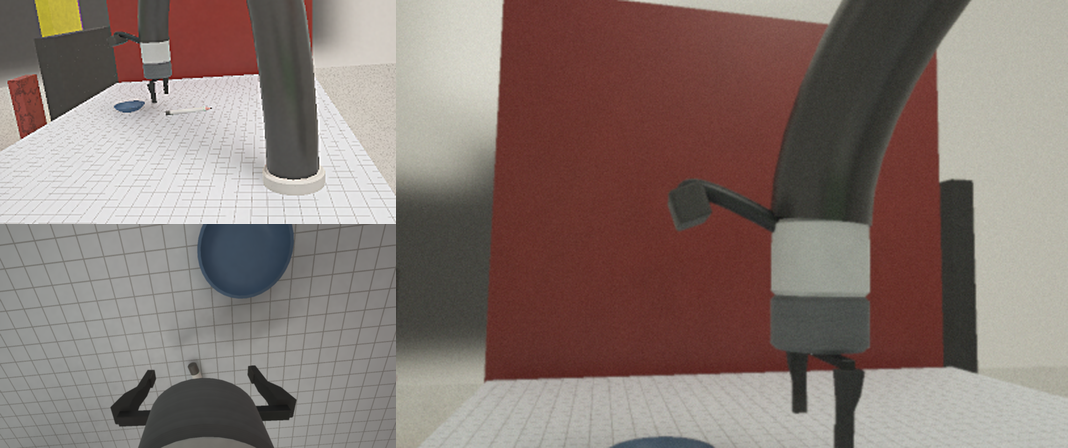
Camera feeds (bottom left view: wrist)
What depth would a depth sensor at the camera report for the bowl at (x=244, y=256)?
roughly 6.4 in
Which object has the greater depth, point (x=163, y=311) or point (x=57, y=408)?
point (x=57, y=408)
What's the camera's distance to point (x=55, y=260)?
roughly 6.6 in
